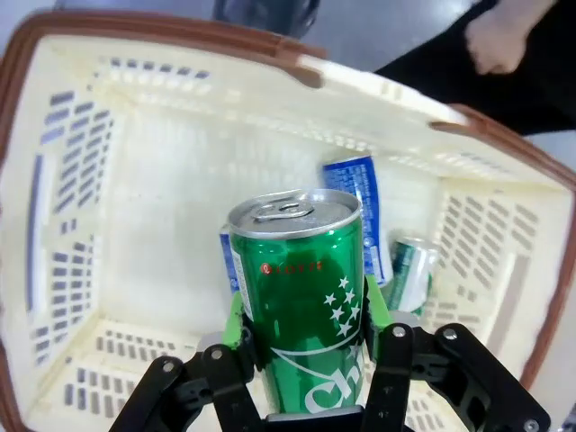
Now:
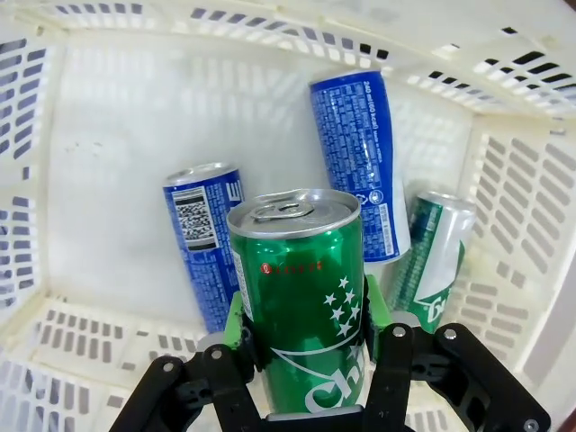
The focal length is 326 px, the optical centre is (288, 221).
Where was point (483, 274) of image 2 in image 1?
[447, 295]
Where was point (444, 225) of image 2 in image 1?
[416, 260]
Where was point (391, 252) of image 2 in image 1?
[379, 280]
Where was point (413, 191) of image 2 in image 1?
[393, 237]
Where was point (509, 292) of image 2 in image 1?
[466, 305]
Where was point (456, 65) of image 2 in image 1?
[423, 154]
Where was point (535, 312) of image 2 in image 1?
[484, 317]
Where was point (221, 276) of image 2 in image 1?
hidden
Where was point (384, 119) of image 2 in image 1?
[374, 188]
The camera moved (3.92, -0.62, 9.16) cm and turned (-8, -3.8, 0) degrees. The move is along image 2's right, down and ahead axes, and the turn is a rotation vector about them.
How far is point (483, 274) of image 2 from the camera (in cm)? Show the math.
In image 1: (447, 295)
Lens distortion: too large to triangulate
Estimated depth ≈ 22.4 cm
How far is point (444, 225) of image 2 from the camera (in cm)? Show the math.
In image 1: (416, 260)
Lens distortion: too large to triangulate
Estimated depth ≈ 22.5 cm
